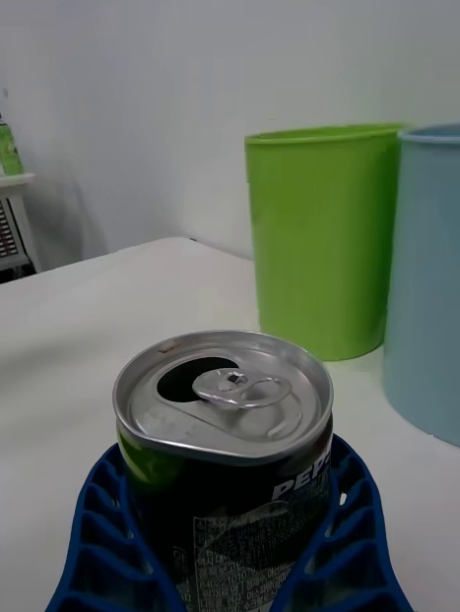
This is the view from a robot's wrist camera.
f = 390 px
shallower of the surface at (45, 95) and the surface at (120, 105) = the surface at (120, 105)
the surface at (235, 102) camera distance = 2.0 feet
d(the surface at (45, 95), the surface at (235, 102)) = 3.5 feet
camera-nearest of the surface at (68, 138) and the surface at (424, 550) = the surface at (424, 550)
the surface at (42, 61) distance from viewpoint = 4.1 feet
